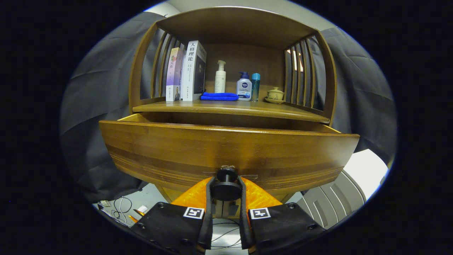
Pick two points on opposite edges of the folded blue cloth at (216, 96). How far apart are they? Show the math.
True span ≈ 13.9 cm
Edge pixels: (200, 96), (239, 97)
Span in pixels = sqrt((239 - 200)^2 + (97 - 96)^2) = 39 px
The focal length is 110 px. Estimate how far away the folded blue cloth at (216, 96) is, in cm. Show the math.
Depth = focal length * true span / span in pixels = 110 * 13.9 / 39 = 39.2 cm
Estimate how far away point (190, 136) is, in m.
0.13
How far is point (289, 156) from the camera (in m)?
0.14
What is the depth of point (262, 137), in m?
0.13
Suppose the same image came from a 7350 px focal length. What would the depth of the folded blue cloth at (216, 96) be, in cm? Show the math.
Depth = focal length * true span / span in pixels = 7350 * 13.9 / 39 = 2619.6 cm
